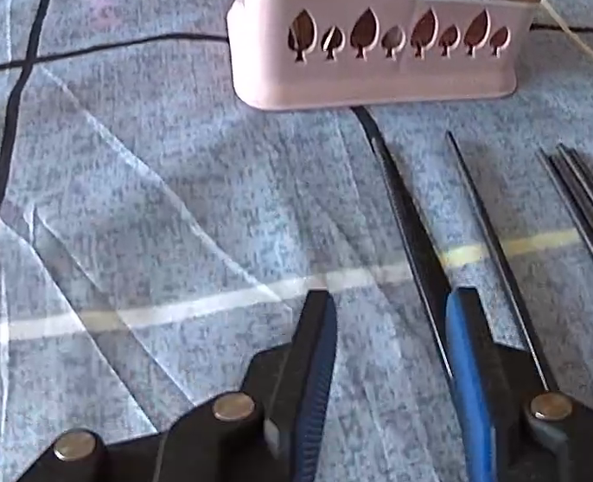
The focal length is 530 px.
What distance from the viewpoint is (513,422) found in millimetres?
77

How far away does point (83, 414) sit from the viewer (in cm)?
14.9

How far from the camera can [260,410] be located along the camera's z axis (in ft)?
0.278

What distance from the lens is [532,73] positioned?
26.6 centimetres

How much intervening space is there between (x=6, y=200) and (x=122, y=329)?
0.257 feet

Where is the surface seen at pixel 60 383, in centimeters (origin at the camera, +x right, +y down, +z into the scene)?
(-7.6, 4.6, 15.4)

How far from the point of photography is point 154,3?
0.919 ft

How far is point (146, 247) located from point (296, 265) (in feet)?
0.178

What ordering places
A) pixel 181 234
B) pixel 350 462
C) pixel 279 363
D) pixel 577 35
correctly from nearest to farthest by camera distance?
pixel 279 363 → pixel 350 462 → pixel 181 234 → pixel 577 35

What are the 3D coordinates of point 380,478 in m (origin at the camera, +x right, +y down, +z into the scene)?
(0.022, 0.070, 0.144)

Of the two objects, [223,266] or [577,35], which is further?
[577,35]

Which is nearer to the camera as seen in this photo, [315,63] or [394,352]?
[394,352]

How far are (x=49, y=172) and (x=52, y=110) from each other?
40 millimetres

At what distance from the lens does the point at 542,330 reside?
6.82 inches

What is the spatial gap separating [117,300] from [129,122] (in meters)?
0.089

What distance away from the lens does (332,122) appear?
0.758 ft

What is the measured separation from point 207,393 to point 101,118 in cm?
13.4

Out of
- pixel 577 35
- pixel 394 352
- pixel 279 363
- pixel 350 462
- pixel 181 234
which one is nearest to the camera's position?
pixel 279 363

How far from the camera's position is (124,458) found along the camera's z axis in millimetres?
80

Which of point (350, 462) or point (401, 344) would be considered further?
point (401, 344)

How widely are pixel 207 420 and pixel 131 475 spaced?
0.016 metres

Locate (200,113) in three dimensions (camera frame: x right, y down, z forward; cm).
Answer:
(-4.4, -5.5, 23.1)

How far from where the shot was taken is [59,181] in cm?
20.0
